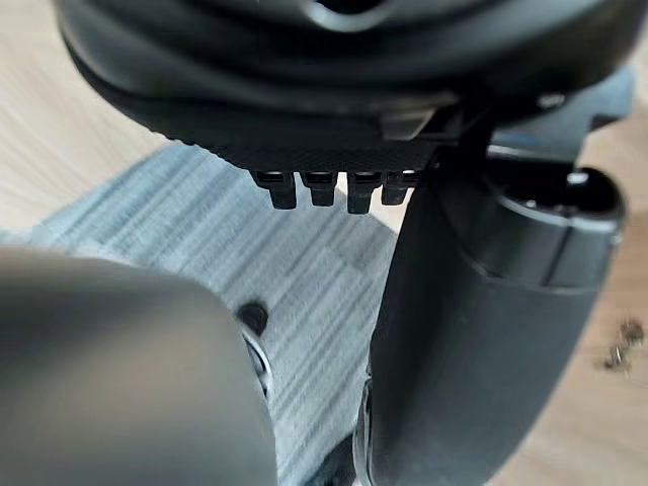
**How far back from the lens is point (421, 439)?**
6.2 centimeters

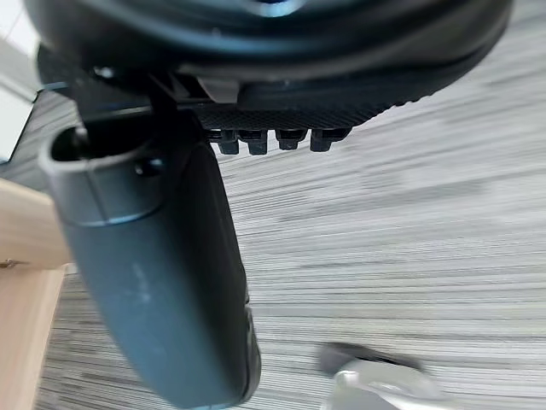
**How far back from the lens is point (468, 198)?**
52.8 centimeters

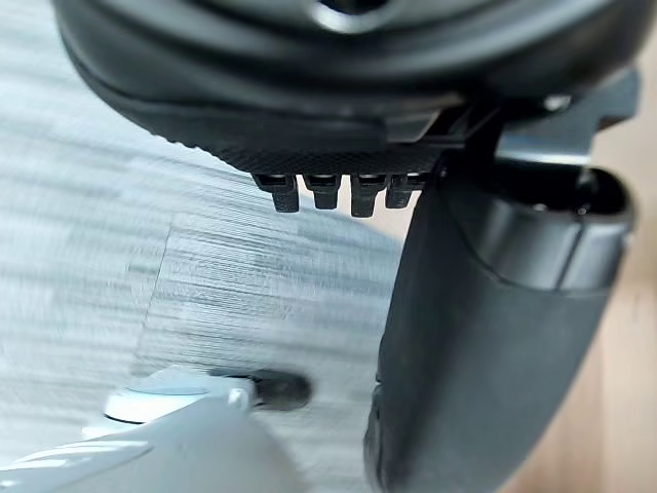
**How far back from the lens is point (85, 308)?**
49.6 centimeters

